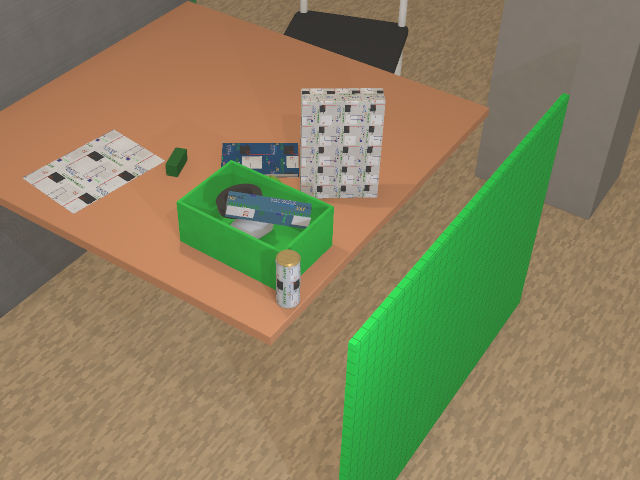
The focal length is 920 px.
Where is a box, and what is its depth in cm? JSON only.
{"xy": [341, 141], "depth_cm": 220.5}
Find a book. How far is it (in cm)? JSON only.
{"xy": [264, 157], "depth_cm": 242.2}
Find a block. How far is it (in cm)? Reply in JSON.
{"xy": [176, 162], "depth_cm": 235.2}
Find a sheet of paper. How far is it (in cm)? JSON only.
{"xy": [93, 170], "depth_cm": 237.8}
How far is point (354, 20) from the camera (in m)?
3.476
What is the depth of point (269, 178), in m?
2.178
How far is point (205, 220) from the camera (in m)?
2.077
